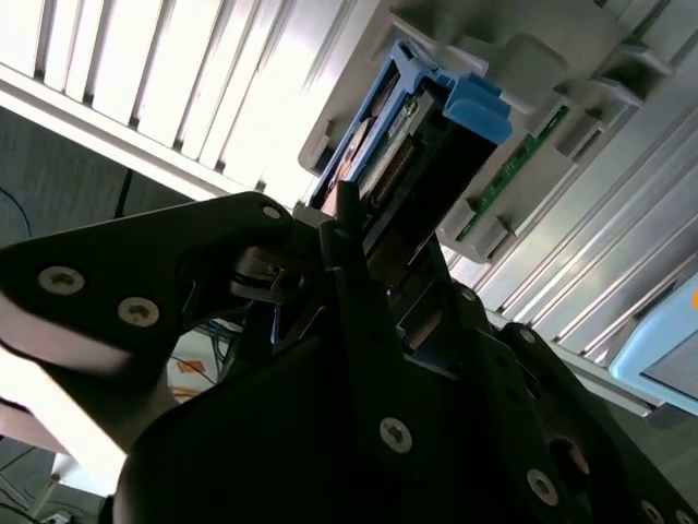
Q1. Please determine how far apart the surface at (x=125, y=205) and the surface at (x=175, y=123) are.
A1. about 108.4 centimeters

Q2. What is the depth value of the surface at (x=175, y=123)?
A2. about 36.8 centimeters

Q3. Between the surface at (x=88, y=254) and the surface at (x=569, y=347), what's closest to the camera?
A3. the surface at (x=88, y=254)

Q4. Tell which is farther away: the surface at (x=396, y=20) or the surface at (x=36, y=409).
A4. the surface at (x=396, y=20)

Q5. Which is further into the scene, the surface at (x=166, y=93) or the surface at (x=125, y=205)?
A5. the surface at (x=125, y=205)

